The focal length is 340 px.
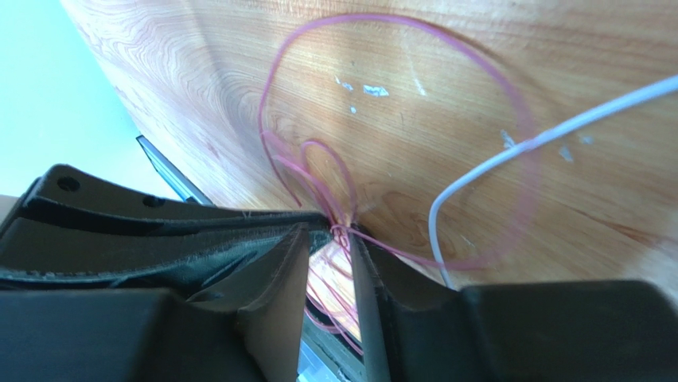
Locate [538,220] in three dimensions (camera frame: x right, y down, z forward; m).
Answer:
(0.047, 0.007, 0.078)

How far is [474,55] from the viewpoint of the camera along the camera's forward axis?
0.068 metres

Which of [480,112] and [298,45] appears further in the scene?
[298,45]

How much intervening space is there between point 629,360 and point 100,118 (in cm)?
67.5

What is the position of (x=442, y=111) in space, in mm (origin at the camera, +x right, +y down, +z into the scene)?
(25, -18, 81)

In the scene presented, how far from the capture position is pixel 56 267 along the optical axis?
11.9 centimetres

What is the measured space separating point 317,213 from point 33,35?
53.3cm

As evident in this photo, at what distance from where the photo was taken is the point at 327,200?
0.158 metres

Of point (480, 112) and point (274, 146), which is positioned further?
point (274, 146)

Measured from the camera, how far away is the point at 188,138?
304mm

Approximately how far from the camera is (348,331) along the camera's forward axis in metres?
0.270

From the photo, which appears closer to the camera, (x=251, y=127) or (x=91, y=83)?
(x=251, y=127)

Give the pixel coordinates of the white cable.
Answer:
(549, 135)

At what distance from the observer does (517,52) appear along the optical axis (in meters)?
0.062

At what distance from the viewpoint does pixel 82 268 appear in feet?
0.405

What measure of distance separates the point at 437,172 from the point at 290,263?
0.048 metres

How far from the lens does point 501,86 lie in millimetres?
67

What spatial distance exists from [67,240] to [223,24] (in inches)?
4.07
